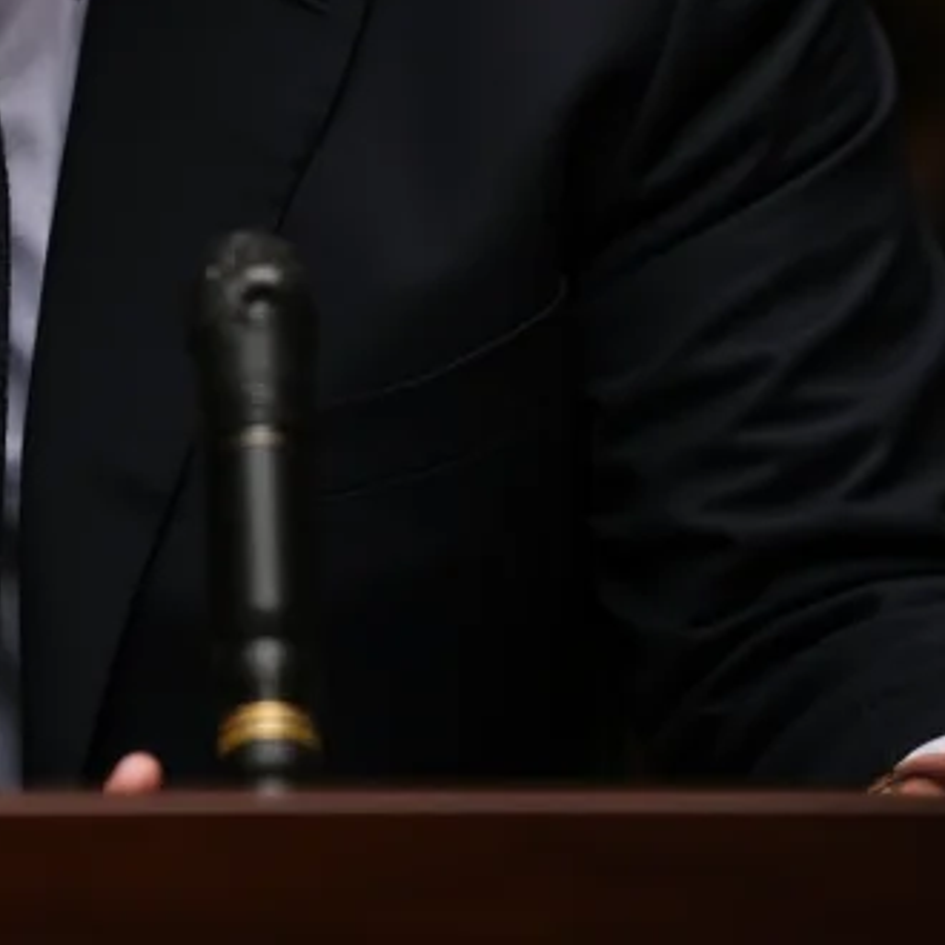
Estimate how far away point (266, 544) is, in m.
3.576
